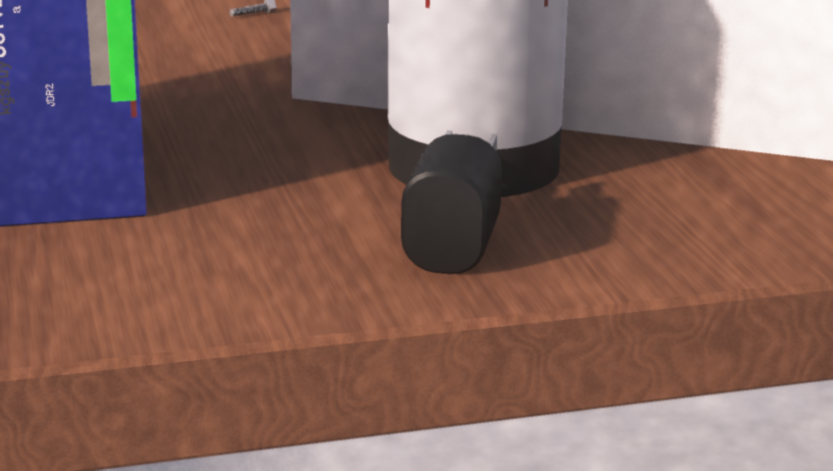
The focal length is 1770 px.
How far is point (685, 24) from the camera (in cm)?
53.7
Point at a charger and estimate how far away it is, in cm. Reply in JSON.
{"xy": [452, 203], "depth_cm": 45.2}
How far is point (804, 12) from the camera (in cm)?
52.5
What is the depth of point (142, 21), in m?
0.664
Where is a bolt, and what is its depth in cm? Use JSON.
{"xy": [265, 7], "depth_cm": 67.3}
